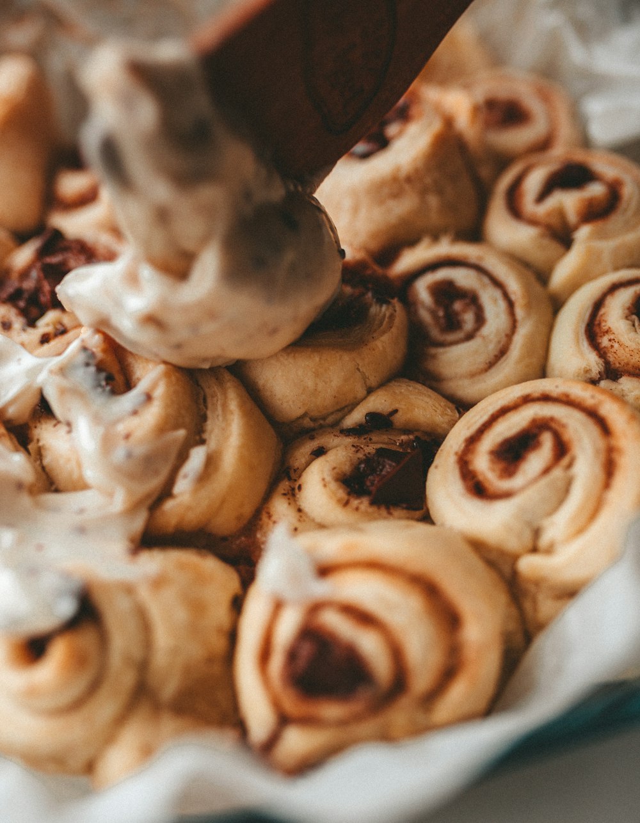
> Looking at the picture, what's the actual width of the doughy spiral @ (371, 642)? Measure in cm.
6.5
